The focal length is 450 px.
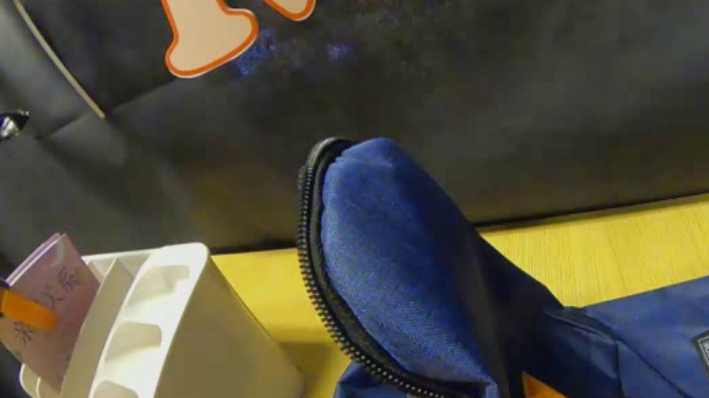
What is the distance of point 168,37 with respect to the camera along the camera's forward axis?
0.46 metres

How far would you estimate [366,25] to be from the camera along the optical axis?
15.56 inches

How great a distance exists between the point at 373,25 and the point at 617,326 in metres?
0.38

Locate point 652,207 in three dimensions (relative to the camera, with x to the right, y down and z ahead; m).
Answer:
(0.355, 0.012, 0.433)

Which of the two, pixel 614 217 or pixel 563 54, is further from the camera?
pixel 614 217

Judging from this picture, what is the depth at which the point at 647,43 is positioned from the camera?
0.32 metres

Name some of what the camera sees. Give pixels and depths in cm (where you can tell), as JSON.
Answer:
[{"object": "bookshelf", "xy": [185, 366], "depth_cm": 30.7}, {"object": "pink book", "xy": [65, 278]}]

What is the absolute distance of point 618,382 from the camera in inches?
9.29

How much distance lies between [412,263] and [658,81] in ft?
1.26

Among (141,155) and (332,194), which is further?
(141,155)

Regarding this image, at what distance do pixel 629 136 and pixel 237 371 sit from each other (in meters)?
0.47

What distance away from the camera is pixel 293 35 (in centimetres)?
42.3

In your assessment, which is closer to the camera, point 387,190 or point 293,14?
point 387,190

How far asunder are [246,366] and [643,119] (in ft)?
1.58

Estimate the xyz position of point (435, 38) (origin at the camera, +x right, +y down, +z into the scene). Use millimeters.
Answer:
(69, -175, 387)

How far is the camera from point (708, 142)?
354mm

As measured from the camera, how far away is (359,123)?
1.560 ft

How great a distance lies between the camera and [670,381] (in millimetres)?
217
